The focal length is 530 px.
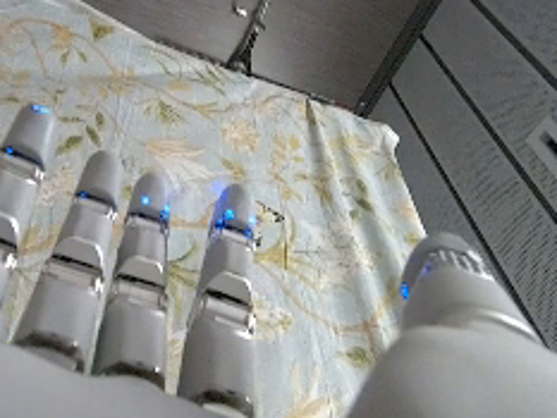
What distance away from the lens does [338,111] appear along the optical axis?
1.05 meters

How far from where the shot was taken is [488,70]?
6.130 feet

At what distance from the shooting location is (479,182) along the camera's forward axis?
1.78 meters

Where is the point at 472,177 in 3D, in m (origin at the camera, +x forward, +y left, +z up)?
(1.819, -0.579, 0.080)

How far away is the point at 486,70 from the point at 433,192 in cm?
38.0

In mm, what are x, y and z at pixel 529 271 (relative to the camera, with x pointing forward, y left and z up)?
(1548, -640, -160)

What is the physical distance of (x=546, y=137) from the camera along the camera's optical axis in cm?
162.1

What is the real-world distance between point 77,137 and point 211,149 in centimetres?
19.9

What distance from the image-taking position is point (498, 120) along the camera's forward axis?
70.12 inches

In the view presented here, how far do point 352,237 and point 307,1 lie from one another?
146.4cm

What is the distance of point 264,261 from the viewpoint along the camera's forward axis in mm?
666

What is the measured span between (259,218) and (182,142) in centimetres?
15.8

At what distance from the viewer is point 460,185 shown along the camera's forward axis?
1852mm

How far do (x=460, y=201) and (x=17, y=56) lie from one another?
1452 millimetres

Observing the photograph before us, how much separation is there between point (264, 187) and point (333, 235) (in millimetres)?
115

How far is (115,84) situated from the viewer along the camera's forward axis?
787mm

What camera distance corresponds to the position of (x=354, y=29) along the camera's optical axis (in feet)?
7.15

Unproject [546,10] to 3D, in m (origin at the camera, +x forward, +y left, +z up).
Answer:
(1.735, -0.733, 0.512)
